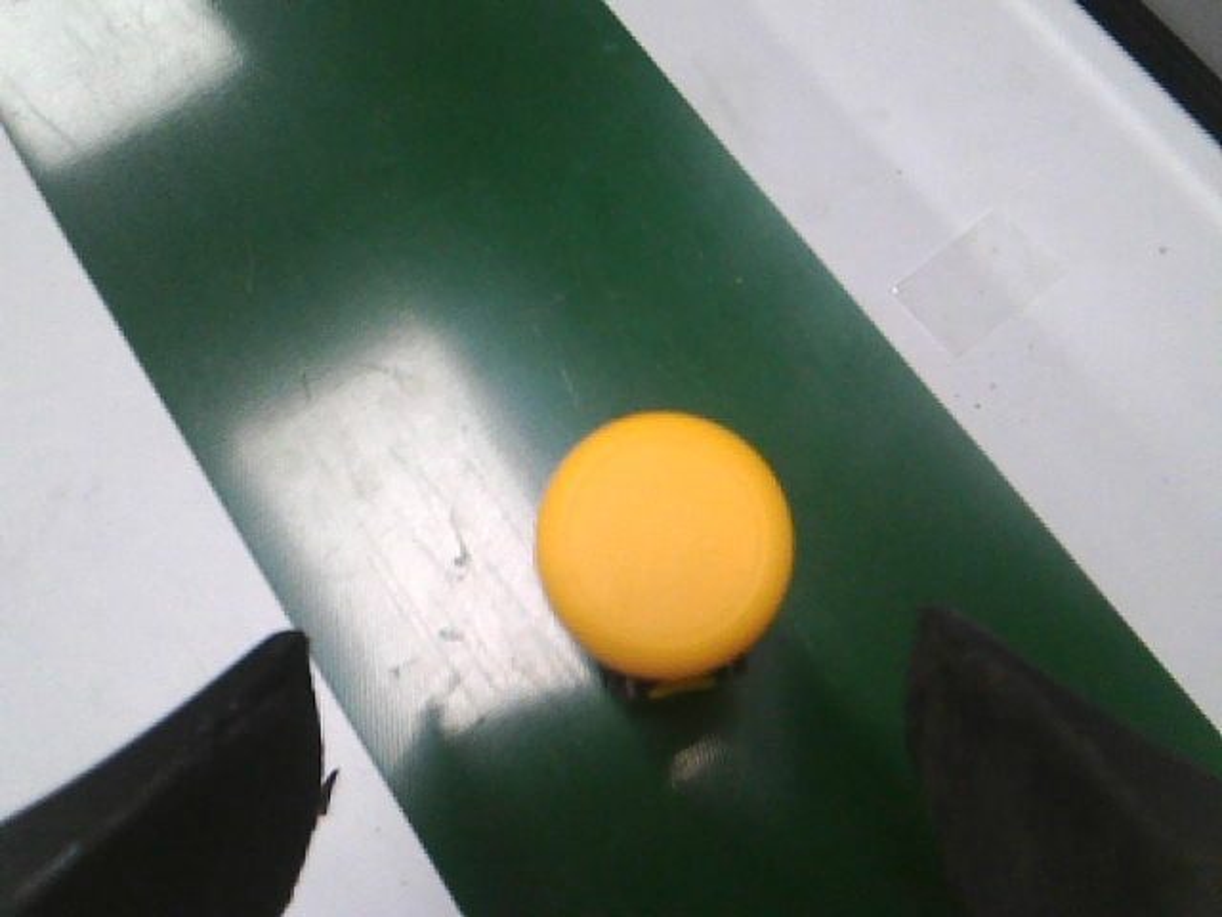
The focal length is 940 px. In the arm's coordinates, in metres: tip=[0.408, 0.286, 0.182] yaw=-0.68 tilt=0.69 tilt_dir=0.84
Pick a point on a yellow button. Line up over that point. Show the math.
Yellow button: at (663, 553)
Spot straight below the gripper: (613, 724)
Error right in the image ≈ 0.006 m
Error up in the image ≈ 0.021 m
Image right, in the arm's axes = (cos(yaw), sin(yaw)) = (cos(-0.68), sin(-0.68)) = (0.778, -0.629)
Image up, in the arm's axes = (-sin(yaw), cos(yaw)) = (0.629, 0.778)
Move = error right * image right + error up * image up = 0.006 * (0.778, -0.629) + 0.021 * (0.629, 0.778) = (0.018, 0.013) m
Target = tip + move = (0.408, 0.286) + (0.018, 0.013) = (0.426, 0.299) m
Length of the move = sqrt(0.018^2 + 0.013^2) = 0.022 m
Lined up already (within 0.02 m)? 0.022 >= 0.02, so no
